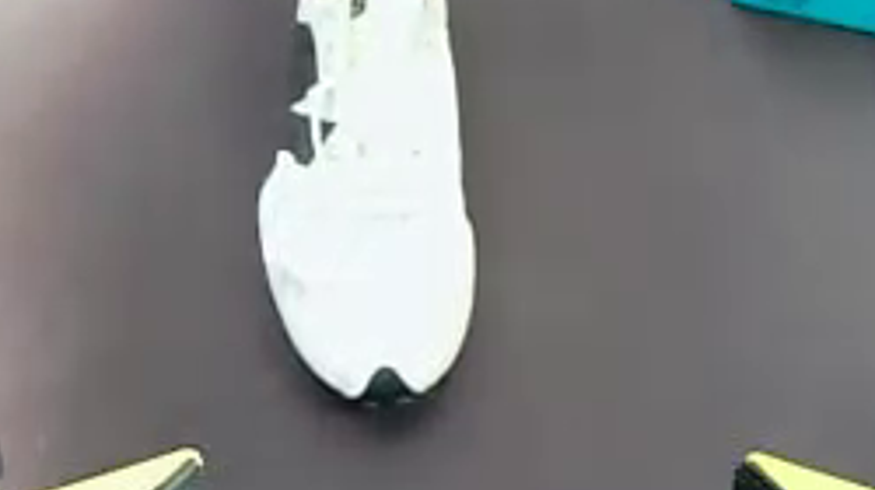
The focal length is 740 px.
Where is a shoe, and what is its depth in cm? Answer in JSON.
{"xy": [365, 222], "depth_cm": 33.0}
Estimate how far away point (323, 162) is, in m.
0.341
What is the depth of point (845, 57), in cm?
53.2
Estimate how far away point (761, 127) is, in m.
0.483
